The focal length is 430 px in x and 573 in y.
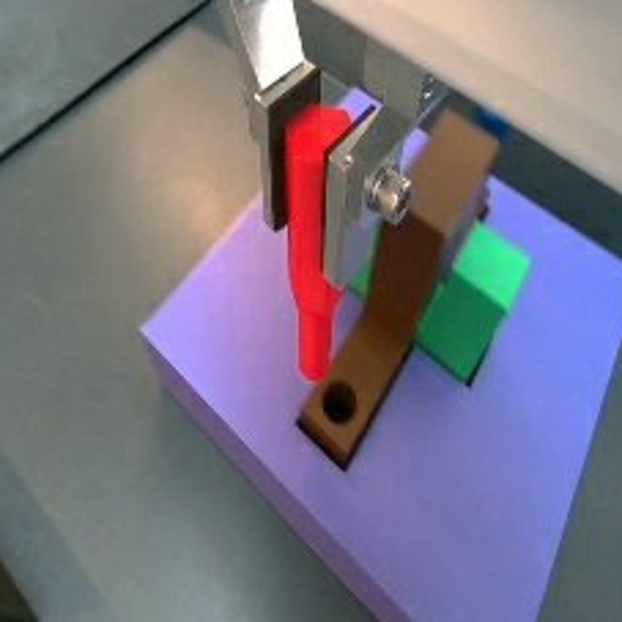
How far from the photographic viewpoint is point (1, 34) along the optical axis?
1.205ft

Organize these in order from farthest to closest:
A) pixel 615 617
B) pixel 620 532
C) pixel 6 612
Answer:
1. pixel 620 532
2. pixel 615 617
3. pixel 6 612

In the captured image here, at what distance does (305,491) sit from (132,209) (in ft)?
0.797

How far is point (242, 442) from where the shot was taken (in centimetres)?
22.6

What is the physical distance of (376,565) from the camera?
20.3 cm

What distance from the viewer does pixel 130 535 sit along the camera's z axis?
24.9 centimetres

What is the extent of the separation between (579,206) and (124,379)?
372 millimetres

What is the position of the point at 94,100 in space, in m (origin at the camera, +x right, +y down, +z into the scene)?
(-0.213, -0.155, 0.411)

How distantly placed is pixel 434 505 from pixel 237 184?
10.09 inches

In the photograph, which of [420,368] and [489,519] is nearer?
[489,519]

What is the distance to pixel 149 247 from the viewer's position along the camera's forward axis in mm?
340

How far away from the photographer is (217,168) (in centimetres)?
38.1

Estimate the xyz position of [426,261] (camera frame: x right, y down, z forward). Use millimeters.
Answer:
(53, -17, 200)

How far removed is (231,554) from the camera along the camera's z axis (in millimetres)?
249

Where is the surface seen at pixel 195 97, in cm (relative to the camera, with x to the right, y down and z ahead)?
(-11.4, -15.9, 42.1)

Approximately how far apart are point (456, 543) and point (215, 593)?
13.4cm

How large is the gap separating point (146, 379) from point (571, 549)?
0.936 feet

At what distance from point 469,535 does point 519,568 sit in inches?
0.96

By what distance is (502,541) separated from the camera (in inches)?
8.34

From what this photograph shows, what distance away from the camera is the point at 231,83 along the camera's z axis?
1.422 feet

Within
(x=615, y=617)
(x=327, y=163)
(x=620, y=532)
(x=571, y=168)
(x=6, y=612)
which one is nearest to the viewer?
(x=327, y=163)

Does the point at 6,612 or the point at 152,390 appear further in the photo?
the point at 152,390

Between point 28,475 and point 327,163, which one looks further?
point 28,475
